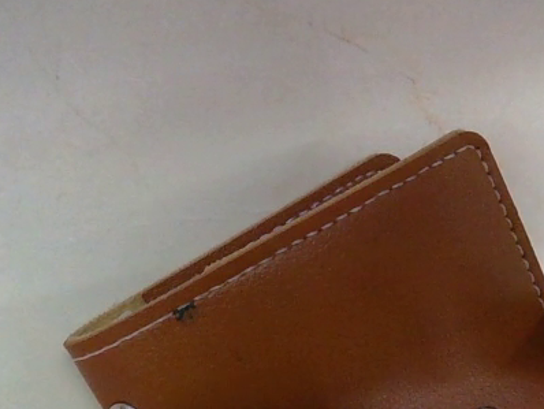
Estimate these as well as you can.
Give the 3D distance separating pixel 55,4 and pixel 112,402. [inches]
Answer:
About 2.7 in apart.
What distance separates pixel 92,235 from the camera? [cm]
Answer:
The depth is 9.5 cm.
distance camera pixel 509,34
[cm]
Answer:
Maybe 12.5 cm.
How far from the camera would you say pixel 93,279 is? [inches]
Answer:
Pixel 93,279 sits about 3.7 in away.
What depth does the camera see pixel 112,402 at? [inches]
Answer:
Roughly 3.3 in from the viewpoint.
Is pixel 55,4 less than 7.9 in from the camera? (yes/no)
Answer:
yes
